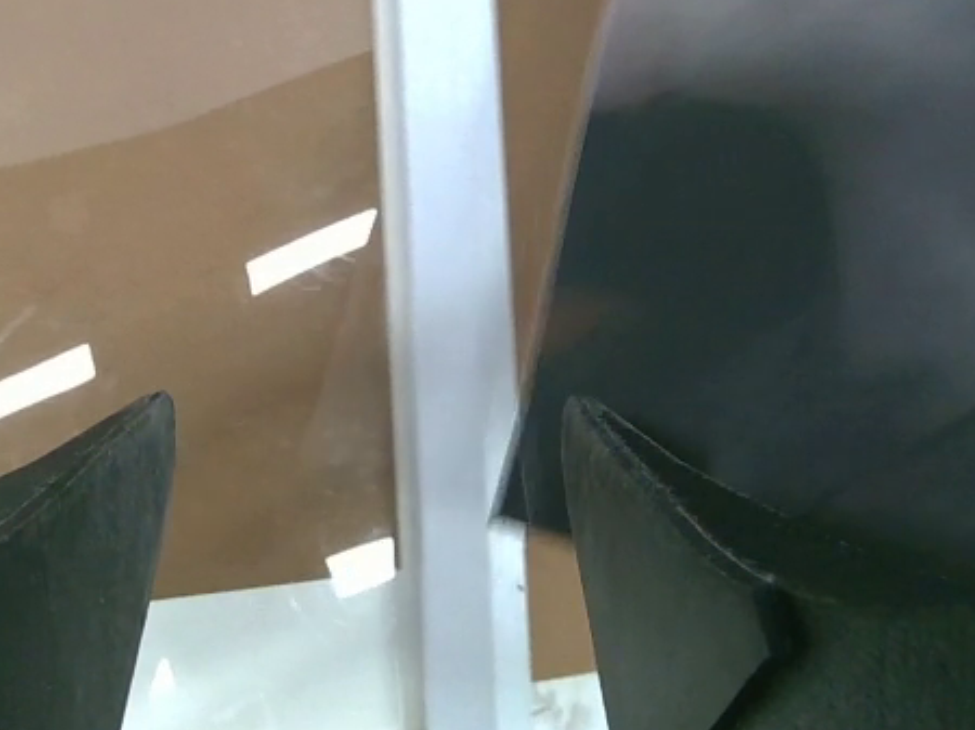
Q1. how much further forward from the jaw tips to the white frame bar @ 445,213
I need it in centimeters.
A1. 8.8 cm or so.

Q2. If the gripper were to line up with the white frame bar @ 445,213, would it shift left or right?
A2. Looks like right.

